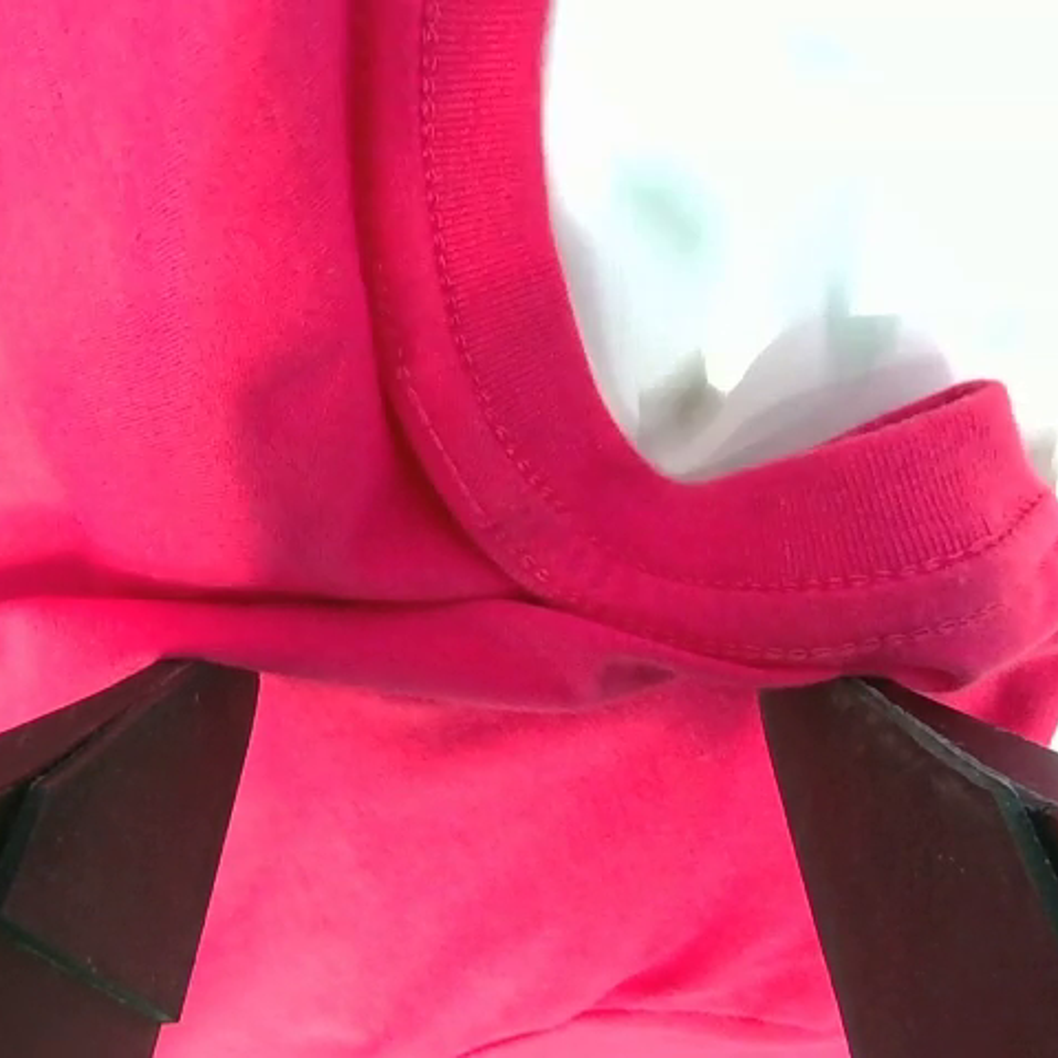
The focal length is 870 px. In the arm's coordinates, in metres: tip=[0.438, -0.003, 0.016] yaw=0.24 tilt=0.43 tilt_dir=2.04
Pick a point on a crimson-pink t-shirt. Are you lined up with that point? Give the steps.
Crimson-pink t-shirt: pixel (190, 358)
Spot straight below the gripper: (505, 646)
Offset right in the picture: about -0.040 m
Offset up in the picture: about 0.053 m
Picture right, in the arm's axes = (cos(yaw), sin(yaw)) = (cos(0.24), sin(0.24)) = (0.971, 0.238)
Picture up, in the arm's axes = (-sin(yaw), cos(yaw)) = (-0.238, 0.971)
Move = offset right * picture right + offset up * picture up = -0.040 * (0.971, 0.238) + 0.053 * (-0.238, 0.971) = (-0.051, 0.042) m
New position = tip + move = (0.438, -0.003) + (-0.051, 0.042) = (0.387, 0.039) m
Distance to move = sqrt((-0.051)^2 + 0.042^2) = 0.066 m
Lined up (within 0.02 m)? 0.066 >= 0.02, so no
